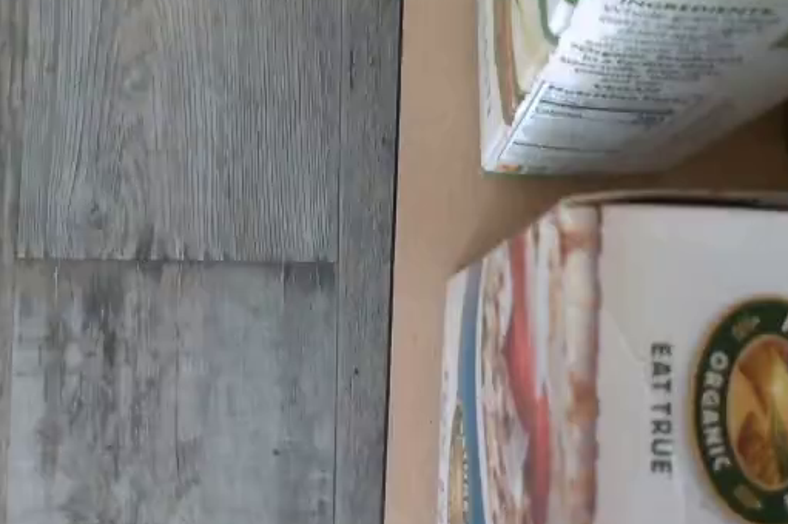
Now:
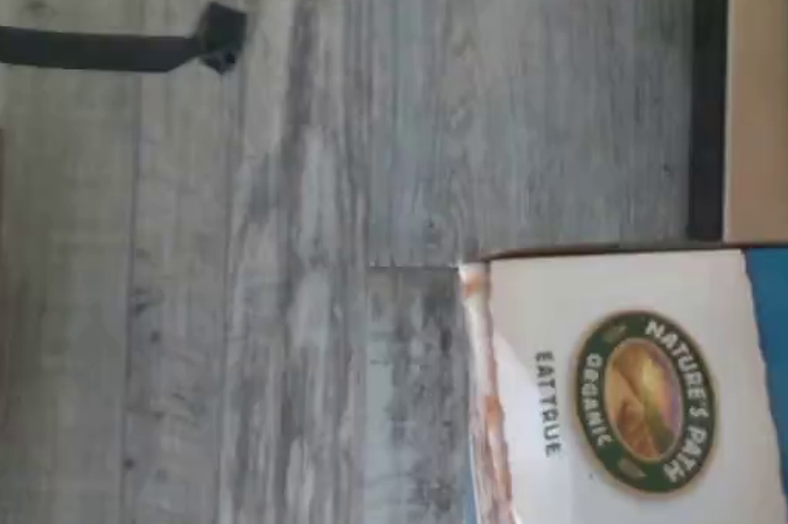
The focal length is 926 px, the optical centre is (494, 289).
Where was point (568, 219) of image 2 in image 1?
[265, 201]
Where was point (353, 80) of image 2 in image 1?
[5, 33]
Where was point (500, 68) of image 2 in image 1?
[185, 20]
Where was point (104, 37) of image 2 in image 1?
out of view
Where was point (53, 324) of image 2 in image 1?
out of view
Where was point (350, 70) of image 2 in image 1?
[2, 20]
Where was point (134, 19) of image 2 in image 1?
out of view
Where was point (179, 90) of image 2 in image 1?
out of view
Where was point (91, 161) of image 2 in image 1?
out of view
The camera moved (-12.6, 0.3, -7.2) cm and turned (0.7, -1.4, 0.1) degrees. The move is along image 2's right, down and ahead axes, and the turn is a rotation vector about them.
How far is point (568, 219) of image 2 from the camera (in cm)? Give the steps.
Same point in image 1: (265, 201)
Lens distortion: small
Corrected for the turn = (265, 201) rotated by (-0.7, 1.4, -0.1) degrees = (289, 213)
Disparity in x = 289 - 568 = -279 px
Pixels from centre = 289 - 494 = -205 px
Depth = (focal length * move right - pixels from centre * move ahead) / disparity = (926 * (-12.6) - (-205) * (-7.2)) / (-279) = (-11667.6 - 1476) / (-279) = -13143.6 / (-279) = 47.1 cm
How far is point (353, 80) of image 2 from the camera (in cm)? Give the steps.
Same point in image 1: (5, 33)
Lens distortion: small
Corrected for the turn = (5, 33) rotated by (-0.7, 1.4, -0.1) degrees = (35, 49)
Disparity in x = 35 - 353 = -318 px
Pixels from centre = 35 - 494 = -459 px
Depth = (focal length * move right - pixels from centre * move ahead) / disparity = (926 * (-12.6) - (-459) * (-7.2)) / (-318) = (-11667.6 - 3304.8) / (-318) = -14972.4 / (-318) = 47.1 cm
